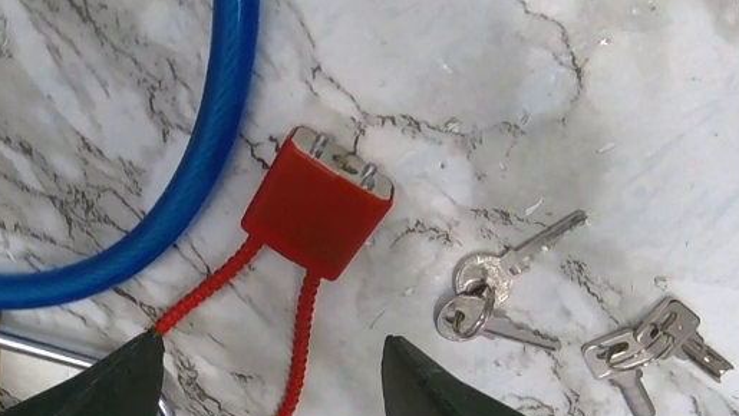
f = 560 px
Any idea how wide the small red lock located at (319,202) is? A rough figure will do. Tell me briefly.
Maybe 0.03 m.
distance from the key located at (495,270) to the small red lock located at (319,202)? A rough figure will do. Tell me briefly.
~0.07 m
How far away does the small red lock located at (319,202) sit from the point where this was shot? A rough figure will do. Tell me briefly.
Approximately 0.15 m.
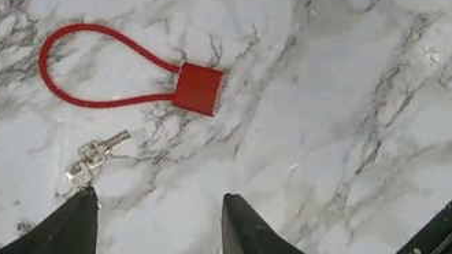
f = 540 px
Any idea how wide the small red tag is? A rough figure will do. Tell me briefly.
Maybe 0.03 m.
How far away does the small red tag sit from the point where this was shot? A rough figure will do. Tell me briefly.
Approximately 0.39 m.
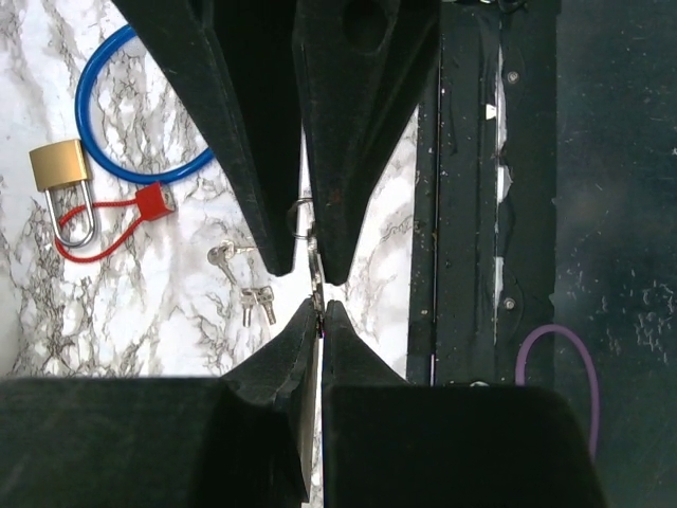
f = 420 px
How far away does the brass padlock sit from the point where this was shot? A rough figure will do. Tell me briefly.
Approximately 0.44 m.
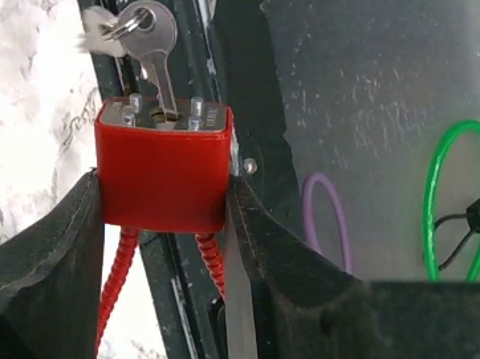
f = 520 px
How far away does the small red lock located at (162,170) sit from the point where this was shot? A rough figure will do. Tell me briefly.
Approximately 0.13 m.
